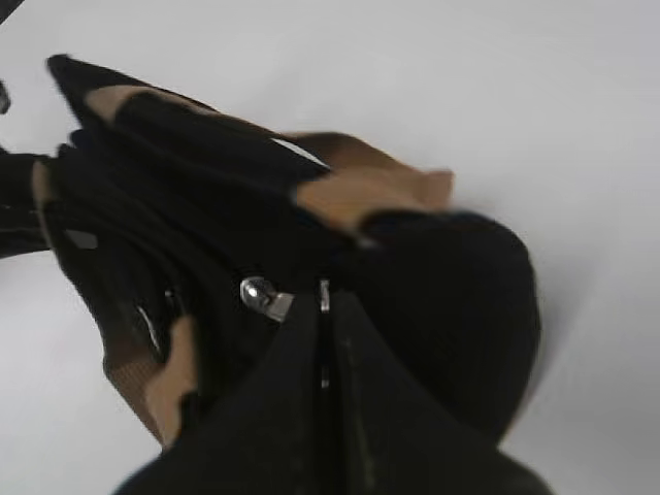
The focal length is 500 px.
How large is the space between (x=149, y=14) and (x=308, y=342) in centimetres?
52.3

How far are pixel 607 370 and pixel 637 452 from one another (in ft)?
0.128

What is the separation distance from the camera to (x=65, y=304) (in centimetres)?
39.5

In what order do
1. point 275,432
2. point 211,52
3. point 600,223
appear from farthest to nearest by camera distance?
1. point 211,52
2. point 600,223
3. point 275,432

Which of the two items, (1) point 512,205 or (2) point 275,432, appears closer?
(2) point 275,432

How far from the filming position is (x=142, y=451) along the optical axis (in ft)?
1.073

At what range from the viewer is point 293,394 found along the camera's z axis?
0.077 m

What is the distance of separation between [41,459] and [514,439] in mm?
307

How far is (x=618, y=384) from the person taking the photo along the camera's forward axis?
258 mm

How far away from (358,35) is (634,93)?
21.1 cm

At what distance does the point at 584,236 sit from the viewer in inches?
11.67

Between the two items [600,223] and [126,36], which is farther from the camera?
[126,36]

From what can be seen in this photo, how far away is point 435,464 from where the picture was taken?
0.059 m

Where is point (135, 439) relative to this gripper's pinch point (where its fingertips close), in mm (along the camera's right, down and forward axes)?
(-127, 112, 211)

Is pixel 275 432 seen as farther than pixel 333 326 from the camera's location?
No

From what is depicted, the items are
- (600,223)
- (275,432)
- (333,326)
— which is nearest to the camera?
(275,432)

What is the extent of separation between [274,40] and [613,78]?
0.271 m

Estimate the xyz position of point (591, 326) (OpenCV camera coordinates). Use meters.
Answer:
(0.139, 0.052, 0.273)

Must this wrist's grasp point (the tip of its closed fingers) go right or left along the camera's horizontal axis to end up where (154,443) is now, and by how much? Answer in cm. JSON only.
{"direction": "left", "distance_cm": 11.3}

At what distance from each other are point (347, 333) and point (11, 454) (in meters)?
0.371

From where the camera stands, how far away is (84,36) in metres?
0.540

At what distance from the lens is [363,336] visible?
0.314 ft

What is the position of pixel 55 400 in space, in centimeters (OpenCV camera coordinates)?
(-19.7, 12.2, 36.2)

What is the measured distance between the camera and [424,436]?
66mm

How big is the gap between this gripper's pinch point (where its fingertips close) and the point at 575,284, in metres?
0.214

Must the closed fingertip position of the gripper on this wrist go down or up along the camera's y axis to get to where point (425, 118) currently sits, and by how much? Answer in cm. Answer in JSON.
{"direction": "up", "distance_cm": 10.6}

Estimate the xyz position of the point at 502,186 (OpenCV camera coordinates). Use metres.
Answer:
(0.110, -0.027, 0.327)
